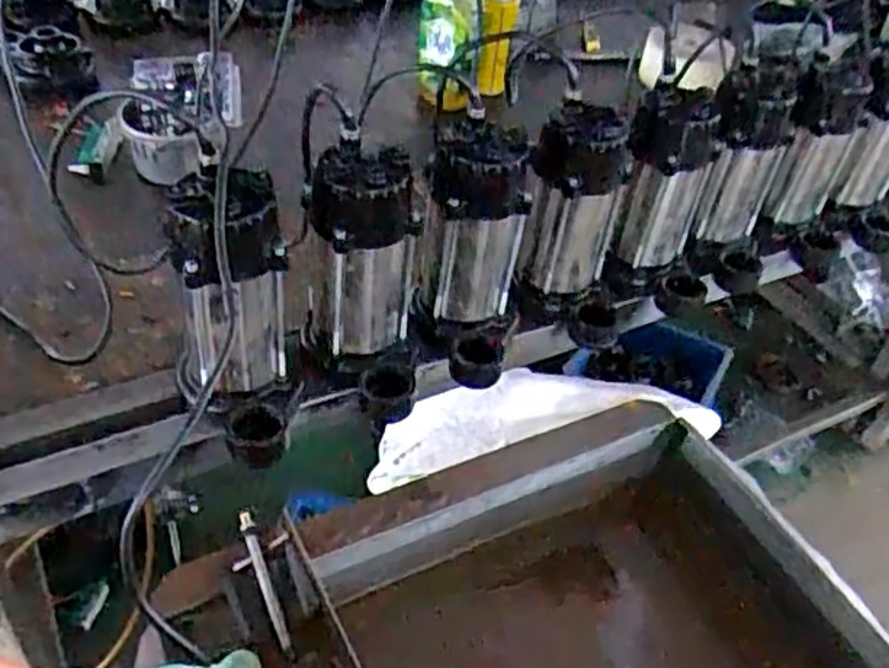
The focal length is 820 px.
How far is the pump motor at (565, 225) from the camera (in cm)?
89.7
